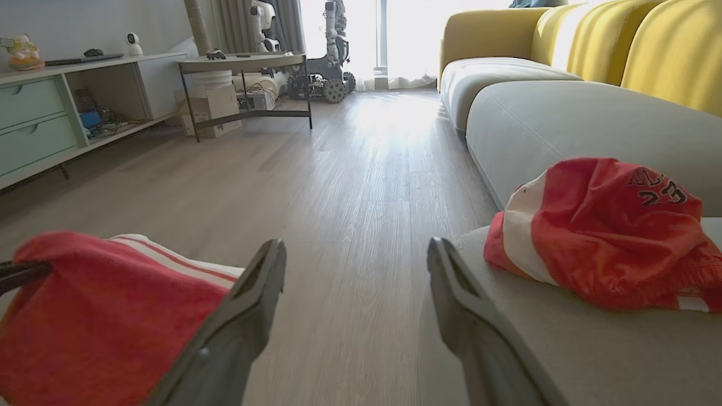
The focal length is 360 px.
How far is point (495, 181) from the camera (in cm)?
112.6
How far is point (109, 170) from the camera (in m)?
1.90
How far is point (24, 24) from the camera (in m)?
1.72
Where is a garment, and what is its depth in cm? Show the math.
Pixel: (597, 233)
Edge pixels: (604, 306), (655, 172)
Size in the image = sqrt((655 - 604)**2 + (306 - 172)**2) = 143 px
True size ~ 11.2 cm
Depth = focal length * true size / size in the image = 360 * 11.2 / 143 = 28.2 cm
